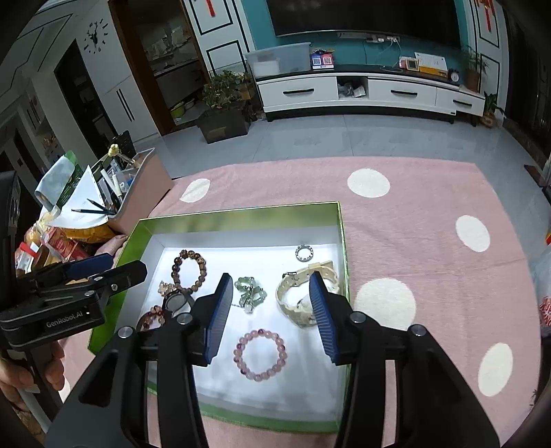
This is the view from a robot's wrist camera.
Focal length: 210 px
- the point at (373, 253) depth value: 23.8 cm.
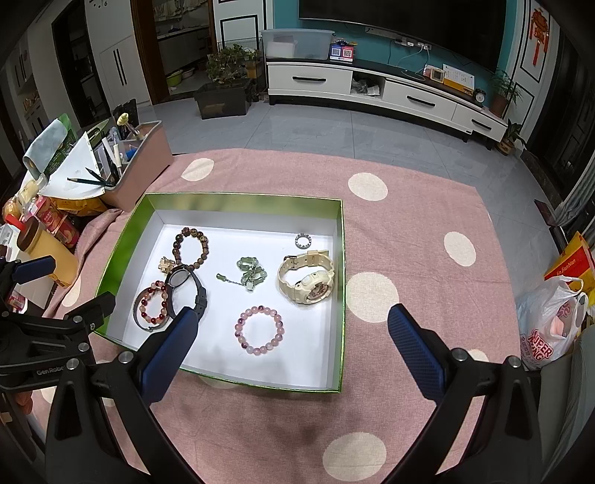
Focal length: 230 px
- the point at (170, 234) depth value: 32.0 cm.
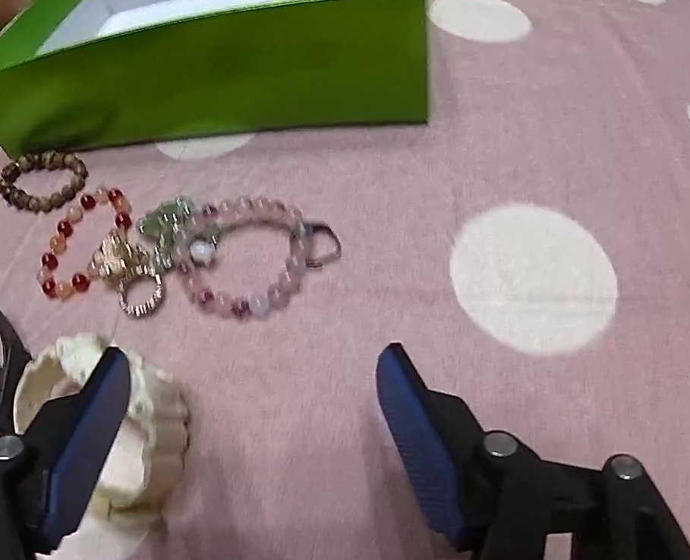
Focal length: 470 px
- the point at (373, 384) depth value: 16.3 cm.
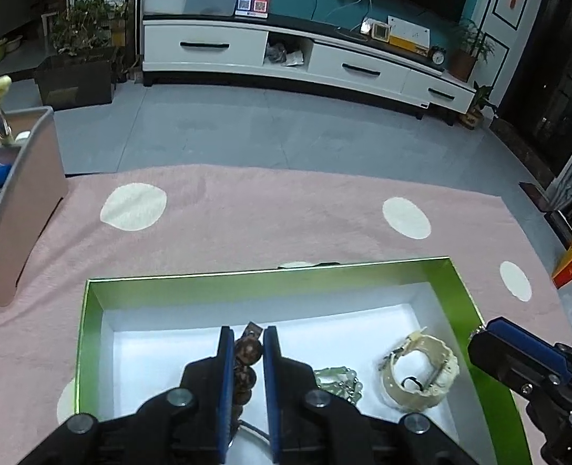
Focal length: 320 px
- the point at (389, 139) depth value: 157.3 cm.
